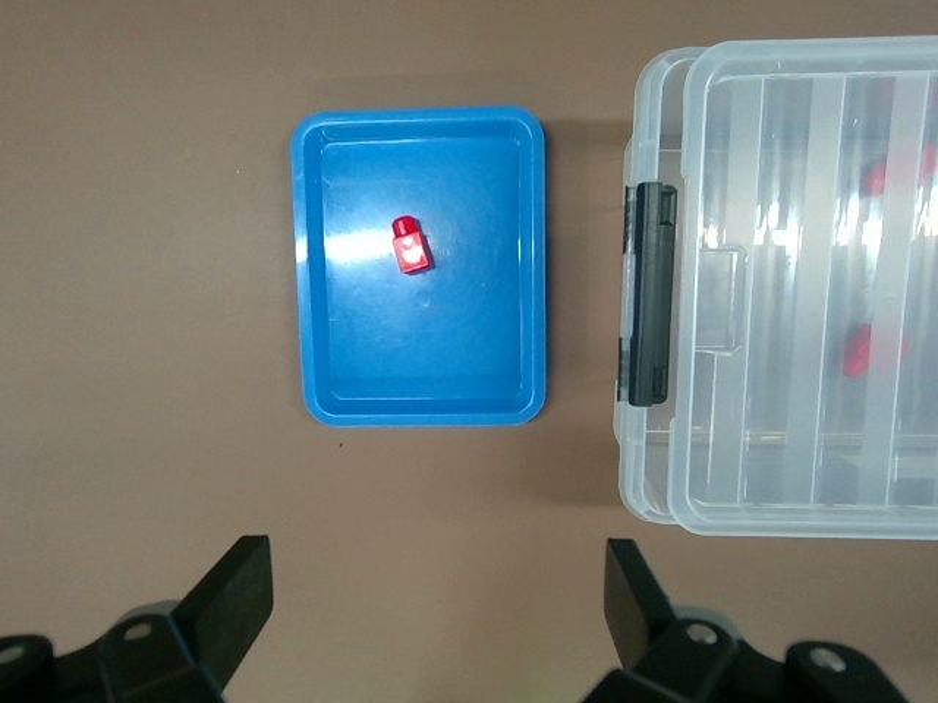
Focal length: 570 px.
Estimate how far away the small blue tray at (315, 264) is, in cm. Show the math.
Real span ≈ 32.9 cm
Edge pixels: (418, 110), (422, 425)
Span in pixels = √((422 − 418)² + (425 − 110)²) = 315 px
Depth = focal length × real span ÷ span in pixels = 570 × 32.9 ÷ 315 = 59.5 cm
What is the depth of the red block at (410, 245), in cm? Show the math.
Real span ≈ 6.0 cm
Edge pixels: (403, 217), (418, 272)
Span in pixels = √((418 − 403)² + (272 − 217)²) = 57 px
Depth = focal length × real span ÷ span in pixels = 570 × 6.0 ÷ 57 = 60.0 cm
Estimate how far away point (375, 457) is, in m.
0.655
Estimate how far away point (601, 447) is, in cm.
64.6
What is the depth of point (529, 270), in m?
0.603
